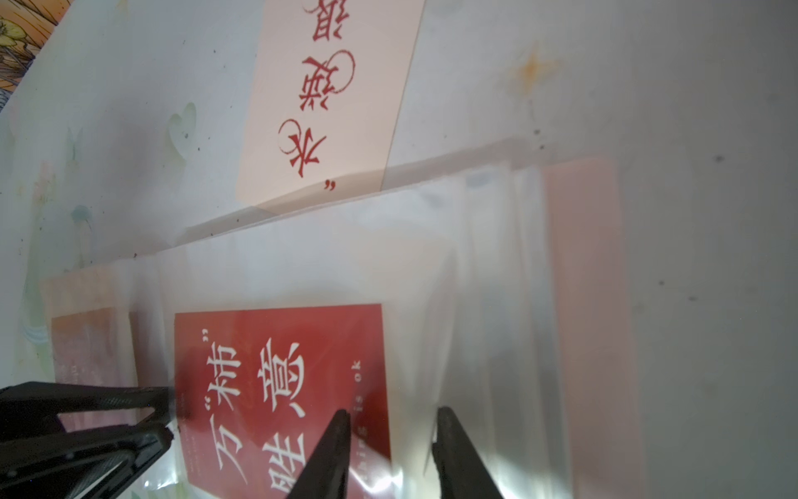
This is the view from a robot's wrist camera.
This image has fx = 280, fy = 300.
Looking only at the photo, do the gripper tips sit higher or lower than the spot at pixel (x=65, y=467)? higher
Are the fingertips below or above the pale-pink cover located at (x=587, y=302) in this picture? below
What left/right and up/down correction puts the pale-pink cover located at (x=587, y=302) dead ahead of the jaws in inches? right by 2.4 inches, then up by 1.5 inches
